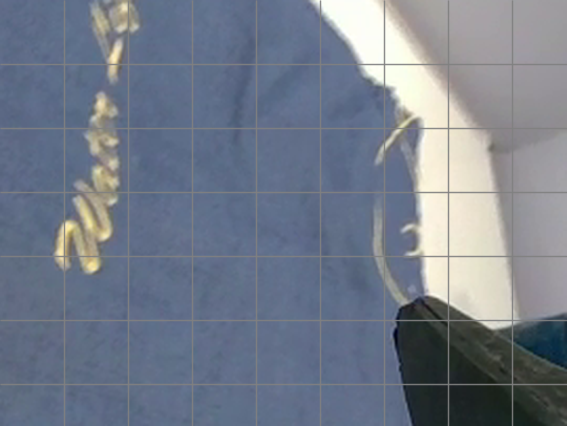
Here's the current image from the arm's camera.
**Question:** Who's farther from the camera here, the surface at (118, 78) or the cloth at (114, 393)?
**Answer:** The surface at (118, 78).

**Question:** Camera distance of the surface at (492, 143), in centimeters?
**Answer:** 106.2 cm.

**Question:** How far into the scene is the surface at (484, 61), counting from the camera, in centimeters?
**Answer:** 91.5 cm.

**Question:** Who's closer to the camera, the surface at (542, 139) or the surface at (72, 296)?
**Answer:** The surface at (72, 296).

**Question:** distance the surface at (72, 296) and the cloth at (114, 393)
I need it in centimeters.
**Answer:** 4.1 cm.

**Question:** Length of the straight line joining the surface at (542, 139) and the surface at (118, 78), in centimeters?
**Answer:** 79.5 cm.

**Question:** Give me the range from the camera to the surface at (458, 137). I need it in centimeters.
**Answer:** 90.1 cm.

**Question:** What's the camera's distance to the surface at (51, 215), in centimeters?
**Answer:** 30.1 cm.

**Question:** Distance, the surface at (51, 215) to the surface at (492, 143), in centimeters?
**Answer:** 84.0 cm.

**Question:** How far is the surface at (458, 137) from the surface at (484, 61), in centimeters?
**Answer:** 8.9 cm.

